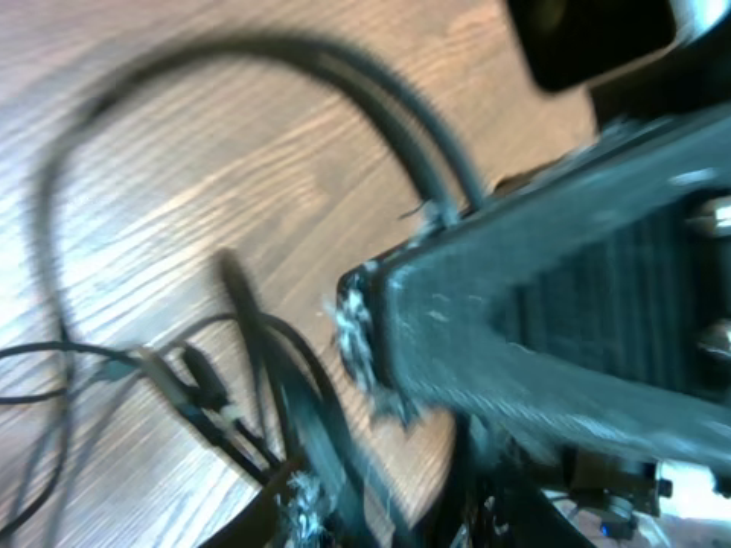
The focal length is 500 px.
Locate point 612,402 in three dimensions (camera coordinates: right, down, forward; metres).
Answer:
(0.034, 0.018, 0.064)

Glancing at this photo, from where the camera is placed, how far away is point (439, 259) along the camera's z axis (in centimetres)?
5.6

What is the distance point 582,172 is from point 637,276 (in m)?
0.02

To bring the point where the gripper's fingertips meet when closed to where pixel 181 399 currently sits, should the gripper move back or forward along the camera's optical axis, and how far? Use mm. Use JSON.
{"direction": "forward", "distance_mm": 262}

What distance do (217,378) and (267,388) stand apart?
4.0cm

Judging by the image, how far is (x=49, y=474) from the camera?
1.019ft

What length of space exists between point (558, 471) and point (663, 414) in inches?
15.06

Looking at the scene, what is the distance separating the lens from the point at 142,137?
37.7 cm

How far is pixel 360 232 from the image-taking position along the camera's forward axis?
46.6cm

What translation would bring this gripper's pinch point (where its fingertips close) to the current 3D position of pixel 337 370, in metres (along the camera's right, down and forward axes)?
(-0.031, 0.048, 0.331)

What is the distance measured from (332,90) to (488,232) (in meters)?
0.46

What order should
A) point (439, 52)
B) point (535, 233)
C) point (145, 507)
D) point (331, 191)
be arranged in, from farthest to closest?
point (439, 52)
point (331, 191)
point (145, 507)
point (535, 233)

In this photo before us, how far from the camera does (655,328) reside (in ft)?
0.23

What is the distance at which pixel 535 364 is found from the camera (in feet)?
0.20

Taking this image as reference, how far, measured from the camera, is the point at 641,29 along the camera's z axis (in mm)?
106

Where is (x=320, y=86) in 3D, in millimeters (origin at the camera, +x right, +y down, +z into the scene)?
(-42, -179, 474)

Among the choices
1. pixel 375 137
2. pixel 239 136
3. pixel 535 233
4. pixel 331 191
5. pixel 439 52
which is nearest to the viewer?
pixel 535 233

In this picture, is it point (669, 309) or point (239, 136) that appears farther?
point (239, 136)

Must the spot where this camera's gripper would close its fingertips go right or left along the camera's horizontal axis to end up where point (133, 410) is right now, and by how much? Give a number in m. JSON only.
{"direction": "left", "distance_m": 0.161}

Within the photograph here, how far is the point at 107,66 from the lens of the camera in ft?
1.23

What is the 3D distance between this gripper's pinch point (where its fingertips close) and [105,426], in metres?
0.30

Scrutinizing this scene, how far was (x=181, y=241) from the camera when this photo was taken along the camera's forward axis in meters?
0.38

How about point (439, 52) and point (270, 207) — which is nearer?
point (270, 207)

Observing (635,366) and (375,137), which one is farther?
(375,137)

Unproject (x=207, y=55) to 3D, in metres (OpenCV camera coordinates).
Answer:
(-0.128, -0.180, 0.418)

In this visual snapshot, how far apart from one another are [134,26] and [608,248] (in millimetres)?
426

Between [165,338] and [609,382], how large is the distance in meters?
0.34
